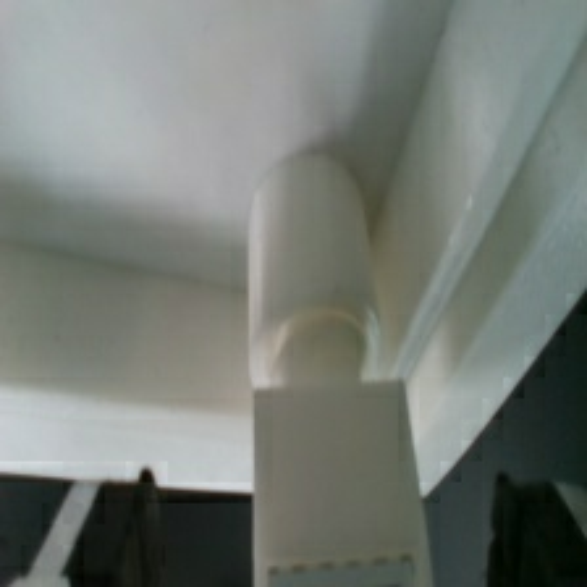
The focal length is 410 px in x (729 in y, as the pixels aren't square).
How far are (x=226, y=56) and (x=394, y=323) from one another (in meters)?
0.055

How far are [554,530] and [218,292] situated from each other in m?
0.087

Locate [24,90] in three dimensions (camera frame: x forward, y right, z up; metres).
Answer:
(0.091, -0.060, 0.025)

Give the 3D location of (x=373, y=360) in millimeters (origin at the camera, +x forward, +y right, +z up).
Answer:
(96, 18, -9)

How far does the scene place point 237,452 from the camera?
118 millimetres

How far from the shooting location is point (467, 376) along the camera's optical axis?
0.107m

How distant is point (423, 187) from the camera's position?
98 millimetres

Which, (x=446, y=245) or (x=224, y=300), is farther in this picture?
(x=224, y=300)

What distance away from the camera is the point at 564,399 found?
0.592 feet

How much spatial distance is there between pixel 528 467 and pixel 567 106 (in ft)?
0.546

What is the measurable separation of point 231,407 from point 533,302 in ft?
0.244

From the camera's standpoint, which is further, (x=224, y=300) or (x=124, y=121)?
(x=224, y=300)

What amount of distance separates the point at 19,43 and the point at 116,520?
0.059 meters

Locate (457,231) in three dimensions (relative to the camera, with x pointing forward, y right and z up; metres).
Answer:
(0.088, 0.034, 0.007)

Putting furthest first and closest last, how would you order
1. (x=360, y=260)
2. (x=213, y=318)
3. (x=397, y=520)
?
1. (x=213, y=318)
2. (x=360, y=260)
3. (x=397, y=520)

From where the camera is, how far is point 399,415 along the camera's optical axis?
0.266ft

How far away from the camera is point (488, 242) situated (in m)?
0.091

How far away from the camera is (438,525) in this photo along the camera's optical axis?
23.7 centimetres

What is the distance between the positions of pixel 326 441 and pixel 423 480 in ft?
0.232

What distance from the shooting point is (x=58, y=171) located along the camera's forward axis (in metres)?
0.101

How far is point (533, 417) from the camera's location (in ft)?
0.610

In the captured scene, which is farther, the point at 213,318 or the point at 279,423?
the point at 213,318

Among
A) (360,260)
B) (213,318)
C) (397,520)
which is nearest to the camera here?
(397,520)
